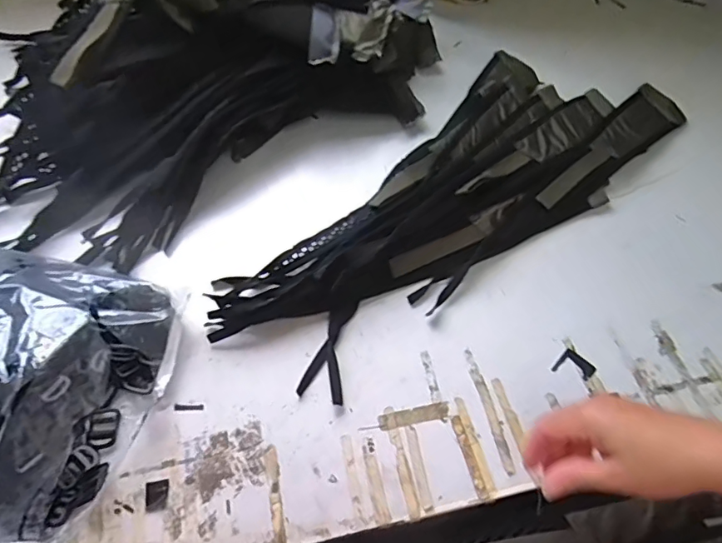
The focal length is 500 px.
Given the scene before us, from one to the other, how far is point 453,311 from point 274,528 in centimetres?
26.8

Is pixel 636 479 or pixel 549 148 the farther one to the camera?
pixel 549 148

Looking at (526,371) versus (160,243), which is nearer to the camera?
(526,371)

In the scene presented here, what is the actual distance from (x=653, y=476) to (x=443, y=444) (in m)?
0.178

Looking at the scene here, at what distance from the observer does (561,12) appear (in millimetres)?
834

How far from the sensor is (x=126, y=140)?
1.987 ft

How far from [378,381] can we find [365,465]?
0.266ft

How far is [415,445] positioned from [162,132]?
0.457m

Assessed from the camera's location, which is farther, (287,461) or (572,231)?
(572,231)

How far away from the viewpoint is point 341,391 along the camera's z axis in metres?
0.484

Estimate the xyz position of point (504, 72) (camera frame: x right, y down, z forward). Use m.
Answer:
(0.201, -0.278, 0.704)

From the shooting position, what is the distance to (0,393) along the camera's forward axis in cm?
39.3

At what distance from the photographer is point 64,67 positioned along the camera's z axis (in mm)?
572

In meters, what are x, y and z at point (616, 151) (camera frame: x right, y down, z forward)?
(0.321, -0.150, 0.629)

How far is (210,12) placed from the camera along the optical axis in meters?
0.592

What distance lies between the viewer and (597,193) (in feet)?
1.993

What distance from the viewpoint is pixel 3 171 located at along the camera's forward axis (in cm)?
58.5

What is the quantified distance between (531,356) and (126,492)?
402mm

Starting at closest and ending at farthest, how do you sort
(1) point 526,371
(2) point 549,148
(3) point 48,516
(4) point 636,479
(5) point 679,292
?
(4) point 636,479 → (3) point 48,516 → (1) point 526,371 → (5) point 679,292 → (2) point 549,148

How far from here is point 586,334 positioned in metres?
0.526

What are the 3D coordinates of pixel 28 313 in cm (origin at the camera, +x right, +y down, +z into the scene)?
(-28.8, 3.6, 43.4)

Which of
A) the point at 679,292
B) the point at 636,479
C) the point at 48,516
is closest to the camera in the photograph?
the point at 636,479

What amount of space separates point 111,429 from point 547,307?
1.479ft
